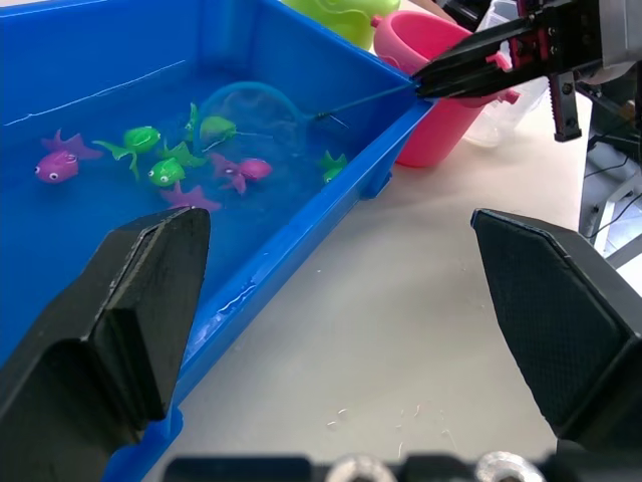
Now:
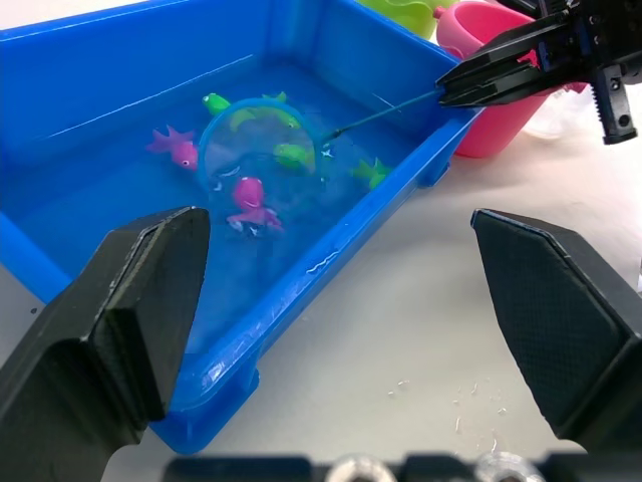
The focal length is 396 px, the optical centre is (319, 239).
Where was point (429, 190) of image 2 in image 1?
[372, 202]
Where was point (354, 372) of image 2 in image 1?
[292, 402]
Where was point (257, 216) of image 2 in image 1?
hidden
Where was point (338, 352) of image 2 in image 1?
[275, 382]
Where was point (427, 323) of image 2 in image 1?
[369, 344]
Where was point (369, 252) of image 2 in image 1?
[308, 271]
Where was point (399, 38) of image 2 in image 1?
[336, 46]
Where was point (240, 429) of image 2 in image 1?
hidden
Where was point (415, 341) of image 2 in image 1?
[357, 364]
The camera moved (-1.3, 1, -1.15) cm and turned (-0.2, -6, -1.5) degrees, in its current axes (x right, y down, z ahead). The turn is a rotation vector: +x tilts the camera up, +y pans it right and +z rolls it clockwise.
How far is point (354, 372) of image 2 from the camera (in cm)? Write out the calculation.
Same point in image 1: (292, 402)
Lens distortion: small
With the camera's turn undone = (292, 402) rotated by (0.2, 6, 1.5) degrees = (329, 400)
Shift in y = 400 - 372 = 28 px
Pixels from centre = 400 - 239 = 161 px
Depth = (focal length · move down - pixels from centre · move ahead) / shift = (396 · 1 - 161 · (-1.15)) / 28 = (396 - (-185.15)) / 28 = 581.15 / 28 = 20.8 cm
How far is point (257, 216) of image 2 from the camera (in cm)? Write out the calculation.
Same point in image 1: hidden, so can't triangulate
Estimated depth ≈ 22.9 cm
